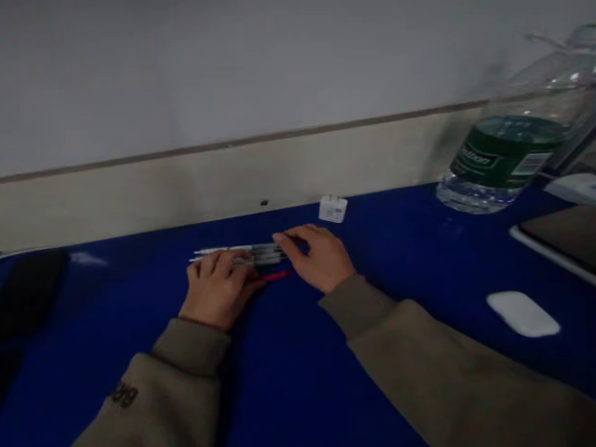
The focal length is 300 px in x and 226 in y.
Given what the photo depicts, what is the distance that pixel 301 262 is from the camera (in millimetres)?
394

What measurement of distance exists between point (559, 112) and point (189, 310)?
534 millimetres

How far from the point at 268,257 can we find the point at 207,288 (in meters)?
0.117

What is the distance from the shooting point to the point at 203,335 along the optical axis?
13.18 inches

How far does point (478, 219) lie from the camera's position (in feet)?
1.978

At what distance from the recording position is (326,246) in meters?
0.392

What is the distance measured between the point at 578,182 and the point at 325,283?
0.516 m

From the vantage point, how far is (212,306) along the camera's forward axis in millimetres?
352

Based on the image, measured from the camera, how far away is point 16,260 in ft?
1.528

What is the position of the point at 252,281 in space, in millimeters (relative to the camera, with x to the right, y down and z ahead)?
(-63, 102, 419)

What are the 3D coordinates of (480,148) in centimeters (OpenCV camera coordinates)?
(26.1, -14.8, 48.6)

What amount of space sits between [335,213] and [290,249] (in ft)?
0.480

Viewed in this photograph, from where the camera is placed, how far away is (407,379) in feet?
1.059

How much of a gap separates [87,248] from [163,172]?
0.815 ft

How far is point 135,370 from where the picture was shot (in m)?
0.300

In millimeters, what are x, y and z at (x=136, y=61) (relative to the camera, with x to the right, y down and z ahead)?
(-196, -263, 311)

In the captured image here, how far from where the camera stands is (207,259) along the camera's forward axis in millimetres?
394
